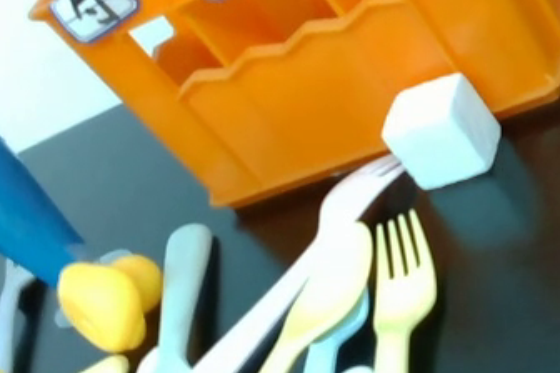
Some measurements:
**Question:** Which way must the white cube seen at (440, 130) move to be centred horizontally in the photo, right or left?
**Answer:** left

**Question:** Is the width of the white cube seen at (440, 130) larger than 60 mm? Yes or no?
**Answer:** no

